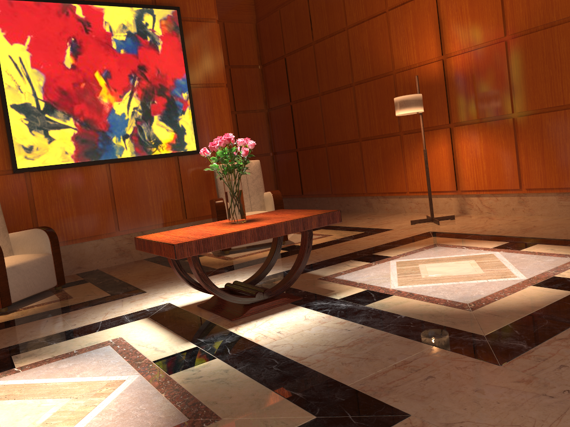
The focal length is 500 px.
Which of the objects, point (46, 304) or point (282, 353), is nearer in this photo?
point (282, 353)

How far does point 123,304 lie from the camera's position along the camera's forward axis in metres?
3.75

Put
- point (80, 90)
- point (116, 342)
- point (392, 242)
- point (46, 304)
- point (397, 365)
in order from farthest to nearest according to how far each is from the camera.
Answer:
point (80, 90)
point (392, 242)
point (46, 304)
point (116, 342)
point (397, 365)

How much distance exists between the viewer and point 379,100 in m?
6.74

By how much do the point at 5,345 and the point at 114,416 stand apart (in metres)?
1.54

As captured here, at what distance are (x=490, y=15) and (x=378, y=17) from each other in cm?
168

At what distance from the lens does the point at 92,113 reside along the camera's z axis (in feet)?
17.4

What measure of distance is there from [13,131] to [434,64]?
4672 mm

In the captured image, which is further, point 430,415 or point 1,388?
point 1,388

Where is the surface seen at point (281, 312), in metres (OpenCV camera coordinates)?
(-0.02, 0.60, 3.04)

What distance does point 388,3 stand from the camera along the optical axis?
6.32 metres

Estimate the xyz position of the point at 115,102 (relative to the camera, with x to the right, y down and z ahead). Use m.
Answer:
(-1.85, -1.21, 5.43)

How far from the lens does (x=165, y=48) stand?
18.8 ft

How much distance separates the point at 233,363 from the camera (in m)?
2.35

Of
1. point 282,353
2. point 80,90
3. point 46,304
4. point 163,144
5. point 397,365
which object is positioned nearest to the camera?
point 397,365

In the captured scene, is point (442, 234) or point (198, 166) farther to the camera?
point (198, 166)

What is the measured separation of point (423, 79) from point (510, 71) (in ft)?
3.72

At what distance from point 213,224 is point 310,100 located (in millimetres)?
5052

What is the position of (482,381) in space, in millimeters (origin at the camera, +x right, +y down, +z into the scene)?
(729, 620, 1877)

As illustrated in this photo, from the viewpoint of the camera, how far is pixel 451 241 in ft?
14.7

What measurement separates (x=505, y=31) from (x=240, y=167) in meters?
3.55

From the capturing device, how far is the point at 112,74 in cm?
541

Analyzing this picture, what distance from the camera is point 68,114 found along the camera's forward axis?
5175 millimetres
